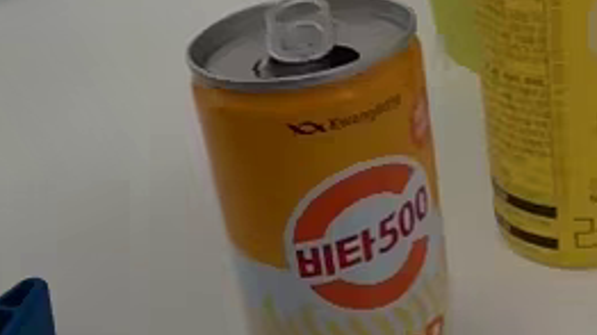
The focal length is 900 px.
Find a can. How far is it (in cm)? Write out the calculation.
Position in the image: (347, 263)
Endpoints: (240, 285), (445, 251)
Apparent span = √((445 - 240)² + (285 - 251)²) = 208 px
Real span ≈ 4.9 cm
Depth = focal length · real span / apparent span = 900 · 4.9 / 208 = 21.2 cm
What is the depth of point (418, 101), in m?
0.20
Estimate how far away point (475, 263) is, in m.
0.33
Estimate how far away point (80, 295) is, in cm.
34.8
